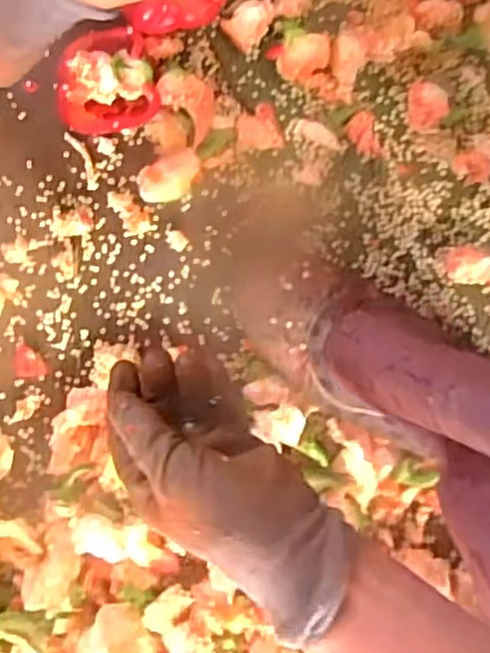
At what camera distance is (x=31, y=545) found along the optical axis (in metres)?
0.47

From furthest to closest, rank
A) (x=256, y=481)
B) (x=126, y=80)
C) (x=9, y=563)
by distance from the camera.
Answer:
(x=9, y=563) → (x=126, y=80) → (x=256, y=481)

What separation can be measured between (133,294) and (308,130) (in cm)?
18.5

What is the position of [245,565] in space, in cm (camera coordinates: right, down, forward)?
(-0.3, 10.2, 33.3)

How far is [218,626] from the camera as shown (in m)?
0.47

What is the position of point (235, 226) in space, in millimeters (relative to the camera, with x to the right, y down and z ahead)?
(-8, -81, 506)

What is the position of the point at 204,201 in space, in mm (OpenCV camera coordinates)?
(-32, -101, 502)

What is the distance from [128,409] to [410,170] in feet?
0.96

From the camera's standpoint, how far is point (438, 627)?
13.30 inches

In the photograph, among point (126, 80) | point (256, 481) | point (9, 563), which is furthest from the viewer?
point (9, 563)

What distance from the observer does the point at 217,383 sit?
1.309ft

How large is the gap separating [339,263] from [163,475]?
23.4 centimetres

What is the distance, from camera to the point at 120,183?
49.1cm

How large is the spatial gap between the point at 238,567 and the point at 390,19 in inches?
15.46

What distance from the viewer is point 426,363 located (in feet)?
0.98

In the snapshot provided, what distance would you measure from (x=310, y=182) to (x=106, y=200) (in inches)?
6.28

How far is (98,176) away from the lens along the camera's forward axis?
48.7 cm

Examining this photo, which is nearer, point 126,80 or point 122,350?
point 126,80

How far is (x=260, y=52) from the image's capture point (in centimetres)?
48.7

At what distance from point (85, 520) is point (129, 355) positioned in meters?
0.11

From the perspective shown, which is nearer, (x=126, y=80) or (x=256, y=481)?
(x=256, y=481)

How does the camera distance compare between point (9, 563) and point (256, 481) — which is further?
point (9, 563)

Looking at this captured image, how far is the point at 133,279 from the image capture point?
0.50m
